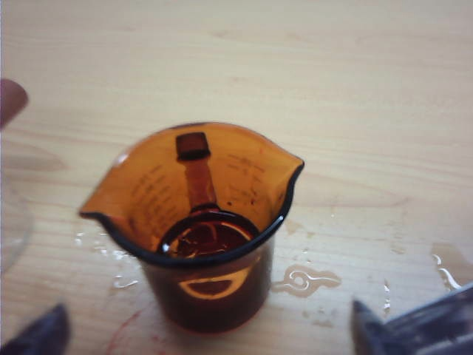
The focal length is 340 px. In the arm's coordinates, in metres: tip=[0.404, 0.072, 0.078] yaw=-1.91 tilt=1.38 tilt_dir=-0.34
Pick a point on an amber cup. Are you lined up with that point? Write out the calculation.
Amber cup: at (203, 222)
Spot straight below the gripper: (209, 307)
Error right in the picture ≈ -0.009 m
Error up in the picture ≈ 0.053 m
Picture right, in the arm's axes = (cos(yaw), sin(yaw)) = (cos(-1.91), sin(-1.91)) = (-0.333, -0.943)
Picture up, in the arm's axes = (-sin(yaw), cos(yaw)) = (0.943, -0.333)
Move = error right * picture right + error up * picture up = -0.009 * (-0.333, -0.943) + 0.053 * (0.943, -0.333) = (0.053, -0.009) m
New position = tip + move = (0.404, 0.072) + (0.053, -0.009) = (0.457, 0.063) m
Distance to move = sqrt(0.053^2 + (-0.009)^2) = 0.054 m
Lined up (within 0.02 m)? 0.054 >= 0.02, so no
